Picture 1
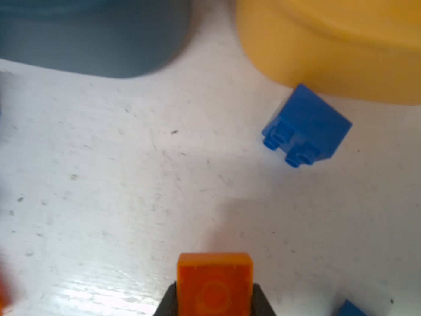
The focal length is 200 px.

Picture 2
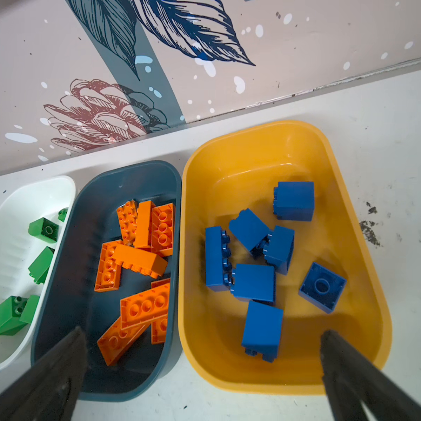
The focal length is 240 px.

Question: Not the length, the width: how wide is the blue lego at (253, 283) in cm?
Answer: The blue lego at (253, 283): about 3.9 centimetres.

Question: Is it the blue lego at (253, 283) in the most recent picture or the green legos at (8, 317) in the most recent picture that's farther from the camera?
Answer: The green legos, it's more distant.

